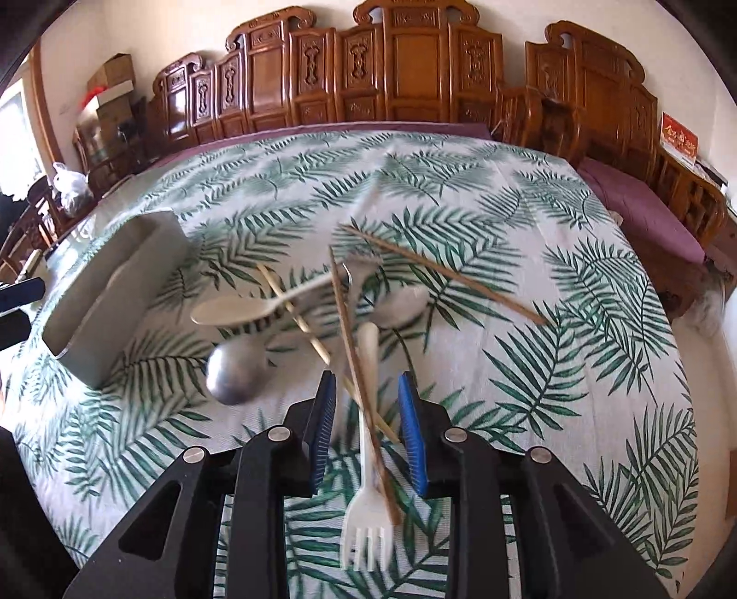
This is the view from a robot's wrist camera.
If I'm looking through this camera, how far away is point column 374, row 73? A rough figure will do. Answer in a sentence. From where the picture was taken, point column 374, row 73 is about 87 cm away.
Estimate how far from the lens the chopsticks located at column 442, row 271 is. A rough figure will do. Answer in a sentence. Relative to the camera, the chopsticks located at column 442, row 271 sit at a depth of 22 cm.
Checking: how far is the fork located at column 366, row 520 from point column 349, row 211? A rough figure will do. Answer in a sentence. The distance separating the fork located at column 366, row 520 and point column 349, row 211 is roughly 28 cm.
How far is the metal spoon located at column 235, row 373 located from the tablecloth located at column 529, row 197? A rough figure will do. Answer in a sentence. The vector from the metal spoon located at column 235, row 373 to the tablecloth located at column 529, row 197 has a length of 38 cm.
Need the camera-distance difference: the tablecloth located at column 529, row 197 minus the metal spoon located at column 235, row 373. A rough figure will do. Answer in a sentence. The front-to-back separation from the metal spoon located at column 235, row 373 back to the tablecloth located at column 529, row 197 is 14 cm.
Looking at this photo, what's the depth of the carved furniture located at column 392, row 77? A rough figure will do. Answer in a sentence. The camera sees the carved furniture located at column 392, row 77 at a depth of 87 cm.
At what distance from the camera does the fork located at column 366, row 520 appear? A rough figure will do. Answer in a sentence. The fork located at column 366, row 520 appears at a camera distance of 12 cm.
